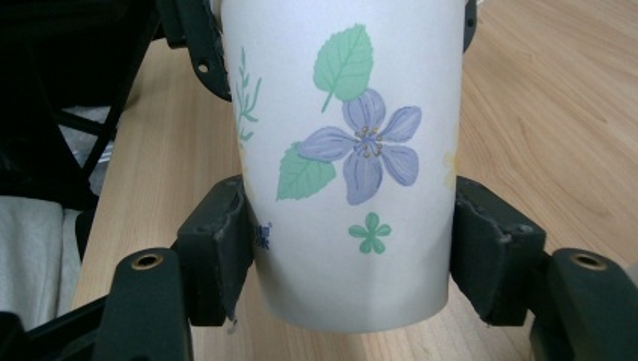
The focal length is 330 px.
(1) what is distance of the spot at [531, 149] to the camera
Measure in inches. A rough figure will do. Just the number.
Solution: 10
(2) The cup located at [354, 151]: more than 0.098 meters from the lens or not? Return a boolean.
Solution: False
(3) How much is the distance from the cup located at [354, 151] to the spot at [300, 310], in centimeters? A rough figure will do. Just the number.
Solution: 4
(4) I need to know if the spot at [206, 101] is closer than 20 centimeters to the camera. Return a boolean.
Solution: False
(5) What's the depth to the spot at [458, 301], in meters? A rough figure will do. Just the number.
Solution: 0.19
